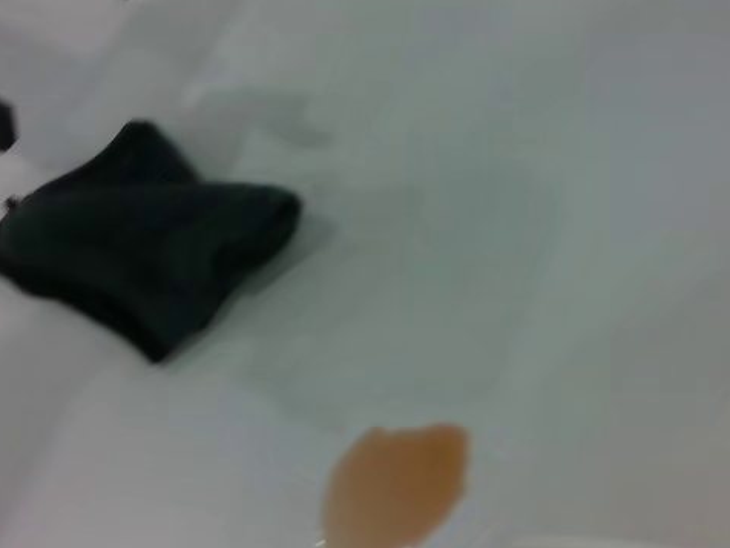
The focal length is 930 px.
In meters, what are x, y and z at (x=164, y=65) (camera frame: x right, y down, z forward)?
(-0.093, -0.098, 0.450)

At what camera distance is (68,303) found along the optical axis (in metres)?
0.375

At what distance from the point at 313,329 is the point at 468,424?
7.2cm

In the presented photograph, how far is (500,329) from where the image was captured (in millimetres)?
321

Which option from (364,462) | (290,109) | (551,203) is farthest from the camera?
(290,109)

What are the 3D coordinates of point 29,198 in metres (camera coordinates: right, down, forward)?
(-0.135, -0.030, 0.391)

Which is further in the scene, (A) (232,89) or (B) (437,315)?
(A) (232,89)

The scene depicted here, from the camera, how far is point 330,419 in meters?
0.319

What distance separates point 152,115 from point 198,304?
126mm

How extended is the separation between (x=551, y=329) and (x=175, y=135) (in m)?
0.198

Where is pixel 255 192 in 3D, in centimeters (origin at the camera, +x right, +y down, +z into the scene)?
(-4.0, -3.0, 34.4)

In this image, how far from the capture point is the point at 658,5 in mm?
388

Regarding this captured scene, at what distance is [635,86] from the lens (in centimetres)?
36.6

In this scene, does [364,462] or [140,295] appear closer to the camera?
[364,462]

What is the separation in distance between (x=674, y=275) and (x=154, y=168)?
0.698 feet

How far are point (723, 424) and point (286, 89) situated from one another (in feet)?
0.780

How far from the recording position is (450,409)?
0.309 metres

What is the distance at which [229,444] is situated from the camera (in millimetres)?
324

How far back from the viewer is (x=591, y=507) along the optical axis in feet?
0.909

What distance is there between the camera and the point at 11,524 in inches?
13.02

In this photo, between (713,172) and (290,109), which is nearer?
(713,172)

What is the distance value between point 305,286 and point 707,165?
0.510 ft

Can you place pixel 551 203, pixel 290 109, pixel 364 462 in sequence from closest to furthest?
pixel 364 462 → pixel 551 203 → pixel 290 109
